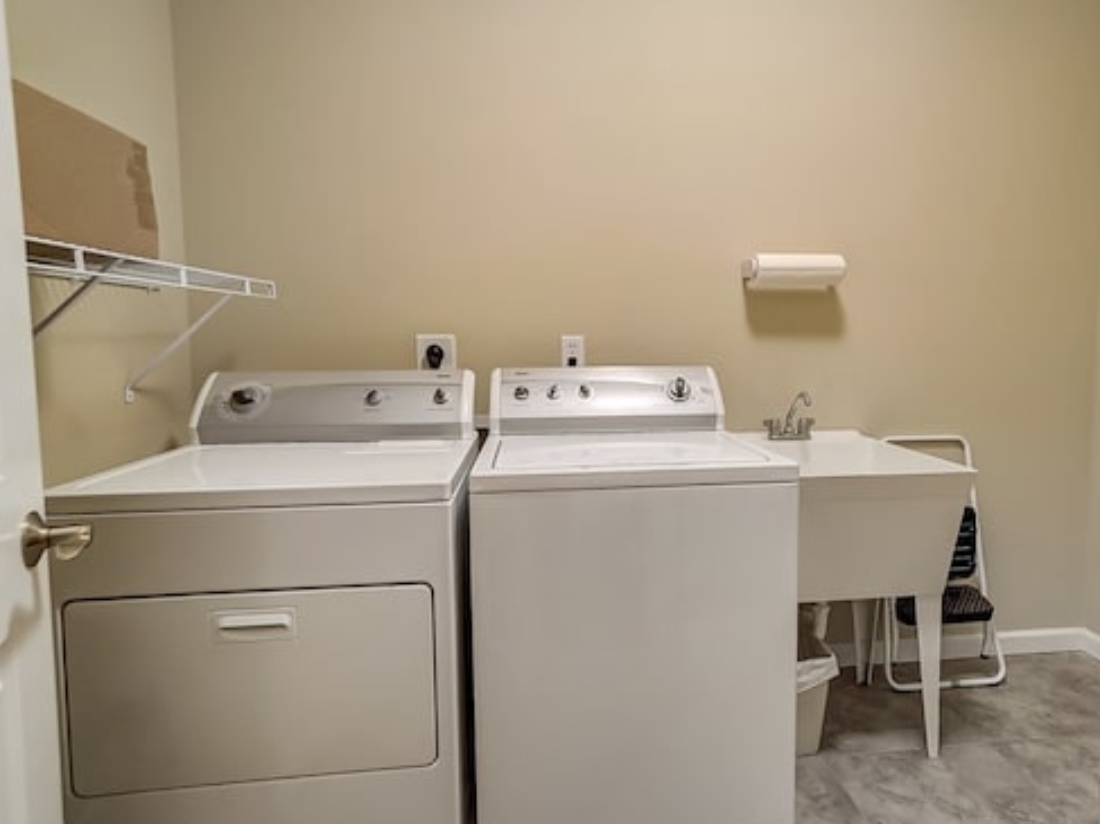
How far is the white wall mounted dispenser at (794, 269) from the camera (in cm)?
202.7
